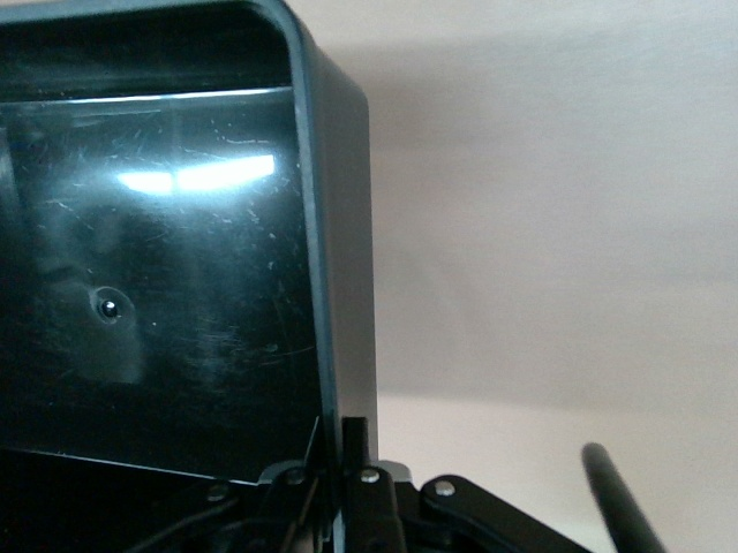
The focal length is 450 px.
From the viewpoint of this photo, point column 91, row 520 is 24.2 cm away.
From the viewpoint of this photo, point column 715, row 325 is 30.3 cm away.
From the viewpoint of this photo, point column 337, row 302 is 12.4 cm away.
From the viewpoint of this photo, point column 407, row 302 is 34.0 cm away.
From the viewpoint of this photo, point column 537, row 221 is 29.6 cm away.
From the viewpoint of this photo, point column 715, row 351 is 31.1 cm away.
